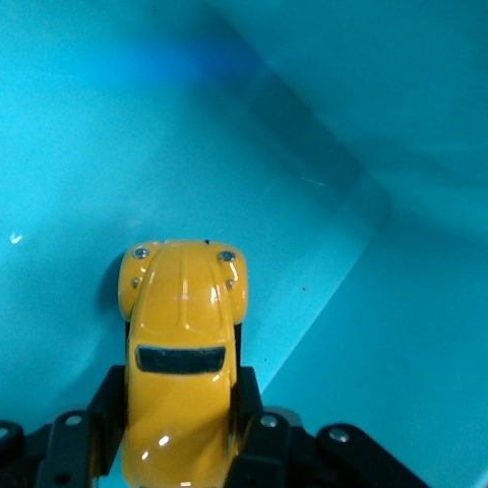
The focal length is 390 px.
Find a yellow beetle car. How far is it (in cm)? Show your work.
Pixel: (181, 356)
Edges: (126, 364), (238, 364)
Span in pixels = 238 - 126 = 112 px
Real span: about 3.9 cm
Distance from the camera = focal length * real span / span in pixels = 390 * 3.9 / 112 = 13.6 cm
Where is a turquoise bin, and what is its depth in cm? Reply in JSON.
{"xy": [4, 153], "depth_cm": 14.2}
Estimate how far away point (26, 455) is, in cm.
10.7
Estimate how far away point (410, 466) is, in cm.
16.3
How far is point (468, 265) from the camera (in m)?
0.185
